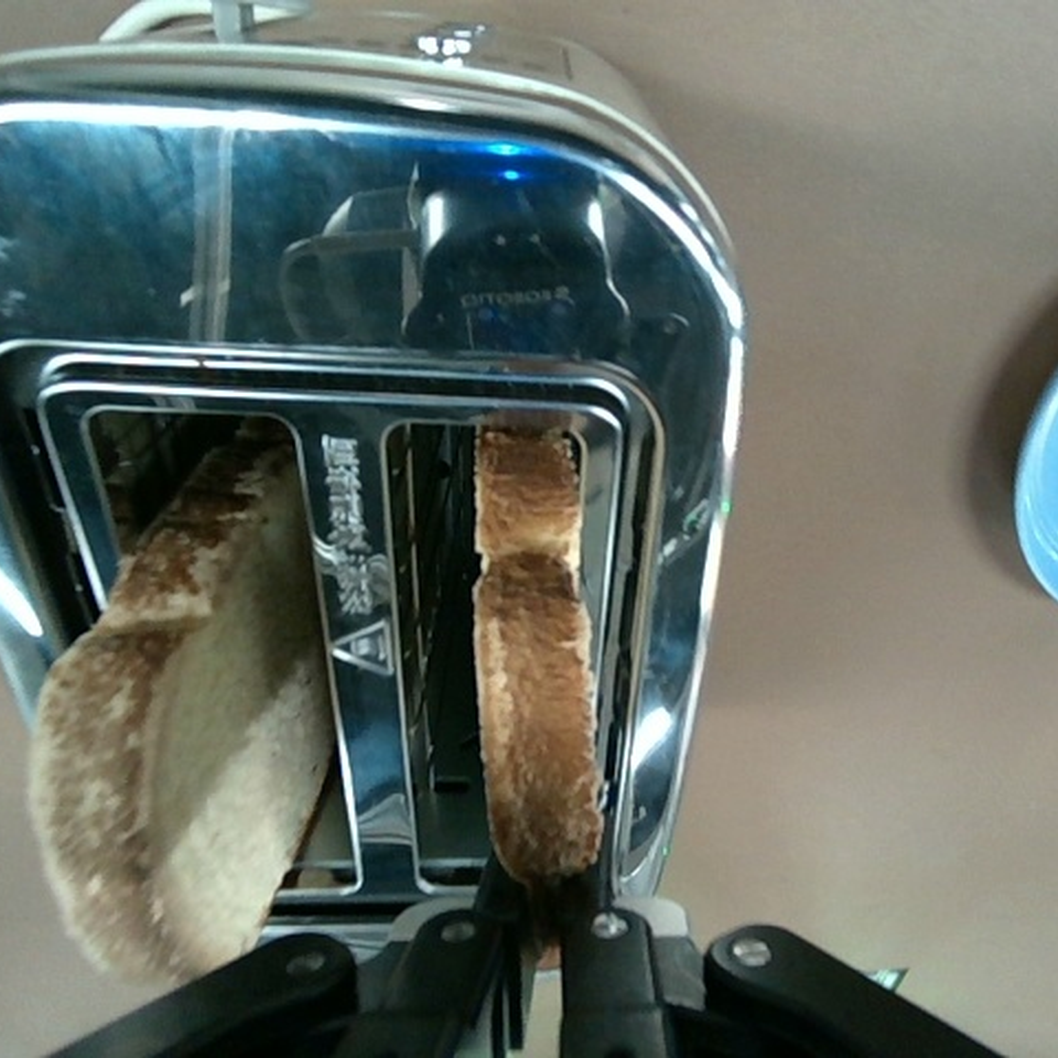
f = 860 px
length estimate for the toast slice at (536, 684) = 8 centimeters
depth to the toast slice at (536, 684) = 13 centimeters
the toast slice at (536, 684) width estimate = 2 centimeters
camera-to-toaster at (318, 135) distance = 13 centimeters
